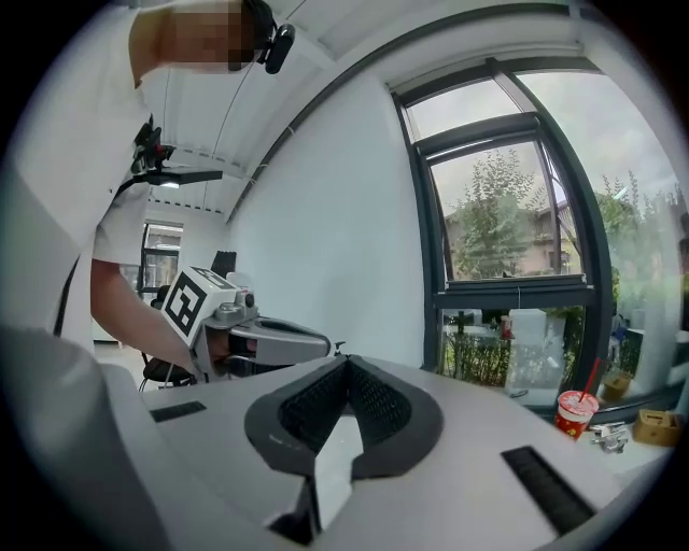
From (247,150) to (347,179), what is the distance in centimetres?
182.9

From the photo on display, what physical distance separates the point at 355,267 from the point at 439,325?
1.784ft

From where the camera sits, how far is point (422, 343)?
2.132 ft

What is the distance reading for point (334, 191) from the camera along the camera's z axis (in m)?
0.856

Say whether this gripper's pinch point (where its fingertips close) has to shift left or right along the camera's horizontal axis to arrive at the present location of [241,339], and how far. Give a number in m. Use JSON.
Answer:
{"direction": "left", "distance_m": 0.101}

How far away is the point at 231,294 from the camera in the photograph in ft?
0.569

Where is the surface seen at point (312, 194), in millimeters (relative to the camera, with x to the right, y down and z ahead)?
(-230, -553, 988)

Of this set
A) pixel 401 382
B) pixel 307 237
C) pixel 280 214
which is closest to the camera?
pixel 401 382

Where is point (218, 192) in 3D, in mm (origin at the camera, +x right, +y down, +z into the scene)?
(-2299, -1529, 2232)

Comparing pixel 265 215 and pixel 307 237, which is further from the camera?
pixel 265 215

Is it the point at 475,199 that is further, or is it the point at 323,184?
the point at 323,184

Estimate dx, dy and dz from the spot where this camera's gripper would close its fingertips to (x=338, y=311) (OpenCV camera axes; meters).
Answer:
(-0.037, 0.111, 0.676)

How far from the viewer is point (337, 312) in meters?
0.785

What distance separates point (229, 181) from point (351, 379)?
3.133 metres

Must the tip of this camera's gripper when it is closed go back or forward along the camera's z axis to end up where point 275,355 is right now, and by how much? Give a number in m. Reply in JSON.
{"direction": "forward", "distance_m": 0.040}

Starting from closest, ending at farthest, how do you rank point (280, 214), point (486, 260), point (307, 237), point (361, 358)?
point (361, 358) → point (486, 260) → point (307, 237) → point (280, 214)

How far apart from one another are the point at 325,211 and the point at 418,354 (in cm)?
87.6

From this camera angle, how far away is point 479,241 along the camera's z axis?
24.63 inches

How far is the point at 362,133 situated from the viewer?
735mm

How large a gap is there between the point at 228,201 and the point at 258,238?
6.482 feet

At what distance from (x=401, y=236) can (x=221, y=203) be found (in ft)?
11.876

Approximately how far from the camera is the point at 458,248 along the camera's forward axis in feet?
2.266

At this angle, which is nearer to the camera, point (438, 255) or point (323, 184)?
point (438, 255)

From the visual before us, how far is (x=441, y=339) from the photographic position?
31.14 inches

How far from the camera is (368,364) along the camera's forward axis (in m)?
0.096

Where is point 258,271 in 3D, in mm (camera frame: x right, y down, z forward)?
(-893, -64, 1516)

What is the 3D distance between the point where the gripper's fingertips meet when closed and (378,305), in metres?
0.563
